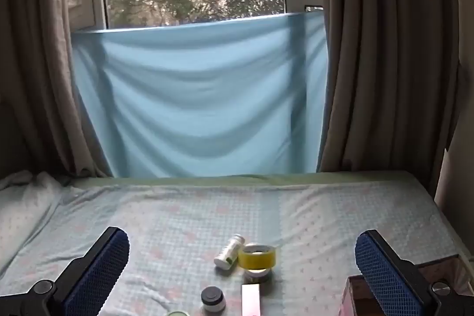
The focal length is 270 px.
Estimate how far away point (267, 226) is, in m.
0.83
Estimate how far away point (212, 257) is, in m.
0.73
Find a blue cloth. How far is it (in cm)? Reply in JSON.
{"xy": [229, 96], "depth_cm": 118.4}
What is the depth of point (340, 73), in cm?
90.7
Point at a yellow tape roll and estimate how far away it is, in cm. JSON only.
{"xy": [254, 256], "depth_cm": 62.3}
